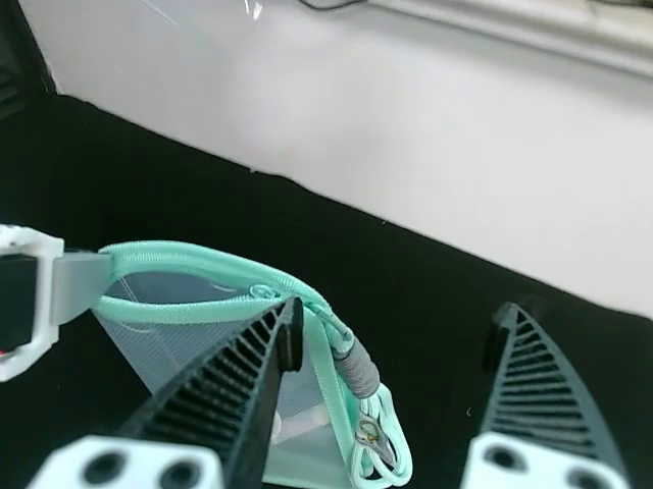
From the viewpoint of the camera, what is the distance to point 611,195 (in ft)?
1.288

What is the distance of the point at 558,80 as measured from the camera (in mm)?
352

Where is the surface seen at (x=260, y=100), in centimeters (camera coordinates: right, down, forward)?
(-8.7, -16.1, 51.2)

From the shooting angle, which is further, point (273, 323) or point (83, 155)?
point (83, 155)

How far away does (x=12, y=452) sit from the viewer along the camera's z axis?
1.175 ft

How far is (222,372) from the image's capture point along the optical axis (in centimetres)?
10.3

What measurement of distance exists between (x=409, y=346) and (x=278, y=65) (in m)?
0.309

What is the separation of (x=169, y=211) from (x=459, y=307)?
0.349 meters

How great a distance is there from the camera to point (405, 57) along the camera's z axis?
1.299ft

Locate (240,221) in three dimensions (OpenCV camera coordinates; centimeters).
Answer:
(-11.7, -2.8, 54.2)

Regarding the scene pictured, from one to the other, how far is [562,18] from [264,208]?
1.188 feet

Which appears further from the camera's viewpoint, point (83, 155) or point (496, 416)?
point (83, 155)

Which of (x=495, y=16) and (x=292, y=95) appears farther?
(x=292, y=95)

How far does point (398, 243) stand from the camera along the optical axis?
1.721 ft

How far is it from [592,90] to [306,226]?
12.39 inches

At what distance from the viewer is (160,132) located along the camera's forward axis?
63.7 centimetres

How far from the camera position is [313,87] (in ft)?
1.522

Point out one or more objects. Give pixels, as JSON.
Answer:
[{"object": "pouch", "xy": [195, 326]}]
